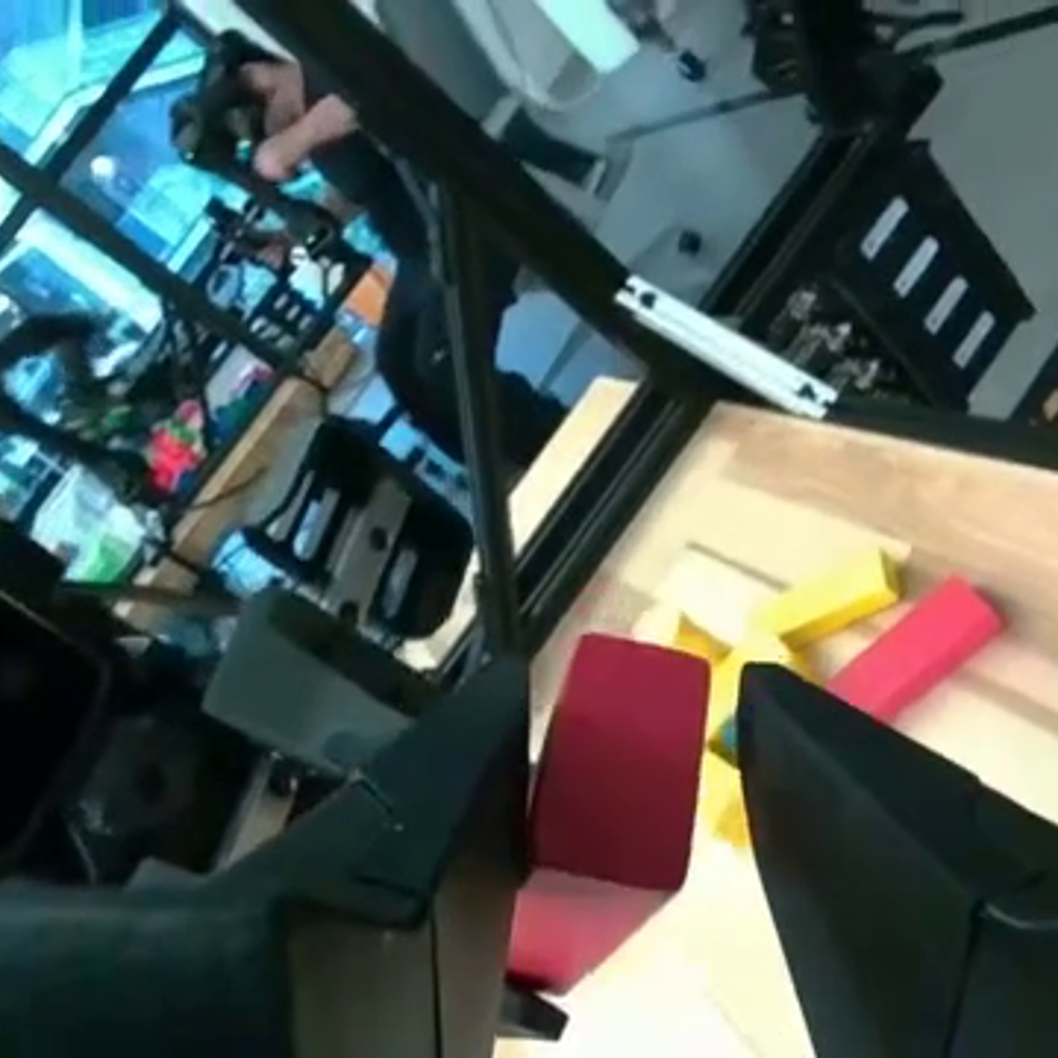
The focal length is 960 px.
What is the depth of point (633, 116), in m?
3.704
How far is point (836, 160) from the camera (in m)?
0.680
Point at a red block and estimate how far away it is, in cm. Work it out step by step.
Position in the image: (944, 630)
Opposite edges: (892, 628), (940, 680)
Apparent size = sqrt((940 - 892)**2 + (680 - 628)**2) = 71 px
Actual size ~ 2.9 cm
Distance = focal length * actual size / apparent size = 960 * 2.9 / 71 = 39.2 cm
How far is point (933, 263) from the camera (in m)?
0.688
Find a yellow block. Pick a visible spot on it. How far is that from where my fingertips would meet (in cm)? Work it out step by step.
Where the fingertips would meet: pixel (640, 704), depth ~ 11.0 cm
Yellow block: pixel (853, 589), depth ~ 44.8 cm
Forward = object depth - fingertip depth = 44.8 - 11.0 = 33.8 cm
Right of the fingertips ~ 13.2 cm
Down from the fingertips ~ 0.5 cm
Straight-line distance = sqrt(forward**2 + right**2 + down**2) = sqrt(33.8**2 + 13.2**2 + 0.5**2) = 36.3 cm
